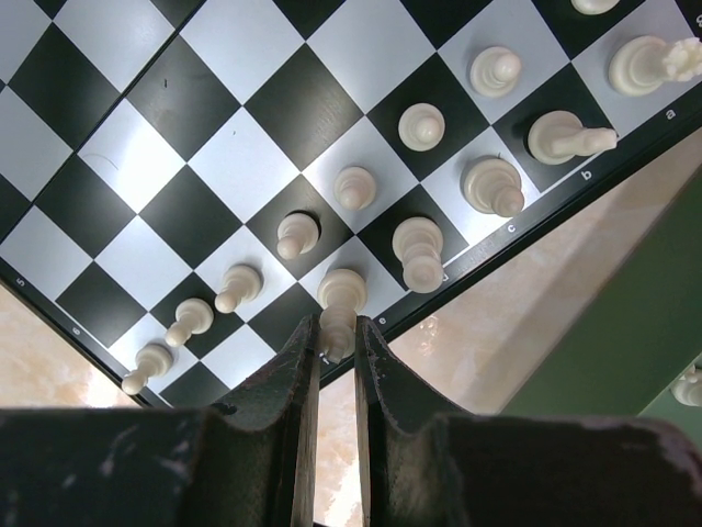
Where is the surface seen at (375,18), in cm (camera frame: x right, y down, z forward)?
(0.8, -8.2, 14.1)

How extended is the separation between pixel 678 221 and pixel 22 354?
0.312 m

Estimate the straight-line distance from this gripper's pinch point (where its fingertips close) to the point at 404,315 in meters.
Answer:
0.040

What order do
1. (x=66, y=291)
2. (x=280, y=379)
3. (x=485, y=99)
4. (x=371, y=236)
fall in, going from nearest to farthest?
(x=280, y=379), (x=485, y=99), (x=371, y=236), (x=66, y=291)

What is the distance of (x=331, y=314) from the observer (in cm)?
15.4

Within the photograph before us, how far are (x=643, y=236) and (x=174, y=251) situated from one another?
0.194 metres

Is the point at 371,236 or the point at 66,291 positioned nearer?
the point at 371,236

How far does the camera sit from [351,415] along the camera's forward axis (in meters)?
0.221

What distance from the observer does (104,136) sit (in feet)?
0.534

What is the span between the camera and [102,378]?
0.226 metres

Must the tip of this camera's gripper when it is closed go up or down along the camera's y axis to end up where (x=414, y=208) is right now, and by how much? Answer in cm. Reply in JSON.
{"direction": "up", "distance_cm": 4.2}

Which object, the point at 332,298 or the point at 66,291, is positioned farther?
the point at 66,291

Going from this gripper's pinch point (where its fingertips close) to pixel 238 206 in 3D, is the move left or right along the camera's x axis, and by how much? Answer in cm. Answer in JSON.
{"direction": "left", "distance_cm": 4.0}

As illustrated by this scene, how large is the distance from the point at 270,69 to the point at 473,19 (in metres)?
0.070

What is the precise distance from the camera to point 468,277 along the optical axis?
17.2 cm

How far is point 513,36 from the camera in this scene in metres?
0.140

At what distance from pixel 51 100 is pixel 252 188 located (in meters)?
0.082

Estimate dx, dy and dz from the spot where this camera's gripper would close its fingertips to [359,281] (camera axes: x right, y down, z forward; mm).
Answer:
(7, -15, 18)

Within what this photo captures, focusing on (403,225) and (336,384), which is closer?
(403,225)

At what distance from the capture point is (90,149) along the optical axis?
16.5 centimetres

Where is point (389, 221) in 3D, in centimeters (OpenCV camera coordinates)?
(1.5, -1.8, 16.5)

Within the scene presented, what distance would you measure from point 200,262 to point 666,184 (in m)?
0.190

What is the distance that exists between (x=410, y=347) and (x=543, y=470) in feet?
0.572

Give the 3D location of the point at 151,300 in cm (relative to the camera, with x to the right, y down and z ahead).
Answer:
(-8.7, 1.4, 18.7)

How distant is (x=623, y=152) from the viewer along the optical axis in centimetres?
15.0

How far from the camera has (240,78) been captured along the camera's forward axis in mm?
151

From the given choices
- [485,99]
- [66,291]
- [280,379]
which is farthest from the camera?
[66,291]
